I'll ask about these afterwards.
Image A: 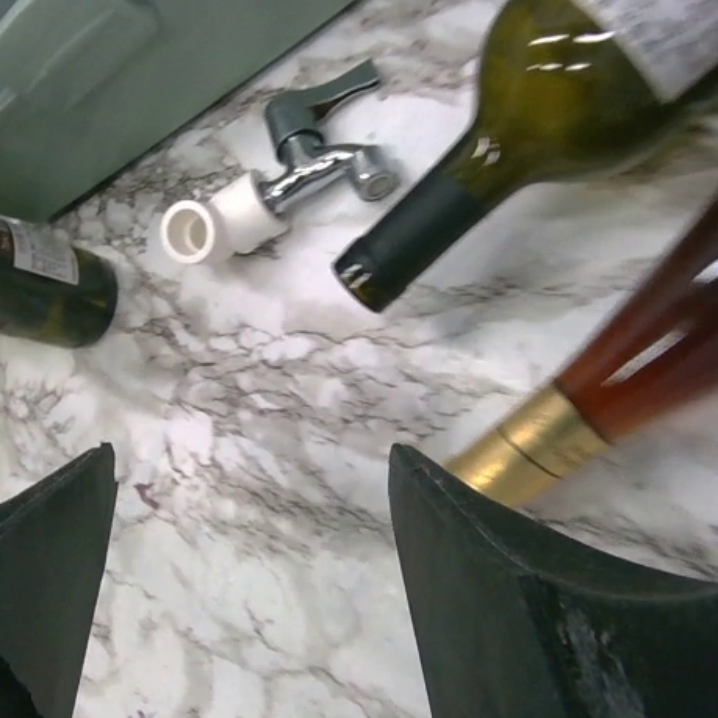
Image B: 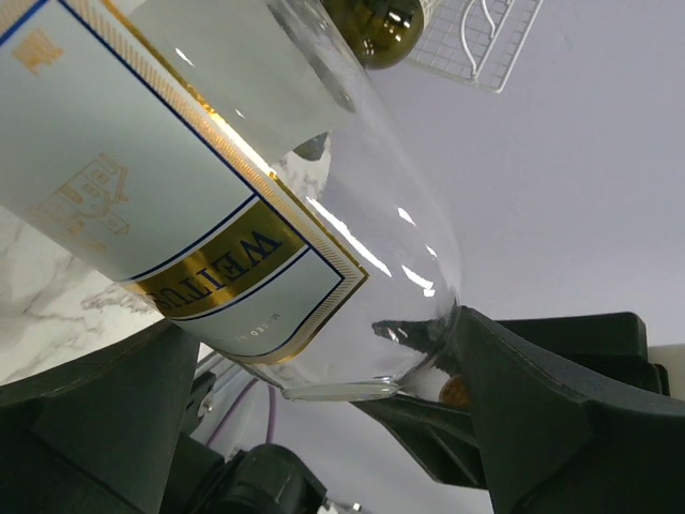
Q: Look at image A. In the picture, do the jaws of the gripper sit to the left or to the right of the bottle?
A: left
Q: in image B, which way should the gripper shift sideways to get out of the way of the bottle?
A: right
